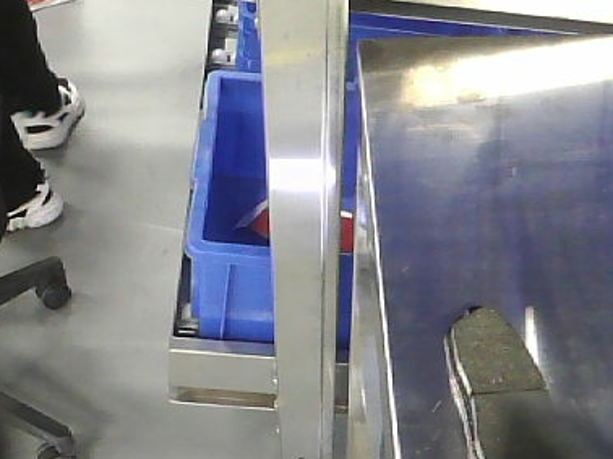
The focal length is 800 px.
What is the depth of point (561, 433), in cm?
10.4
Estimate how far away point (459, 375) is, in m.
0.350
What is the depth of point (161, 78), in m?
1.849
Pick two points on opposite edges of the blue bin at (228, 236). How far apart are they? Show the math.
Physical size: about 35.1 cm
Endpoints: (221, 71), (233, 339)
Size in the image = sqrt((233 - 221)^2 + (339 - 71)^2) = 268 px
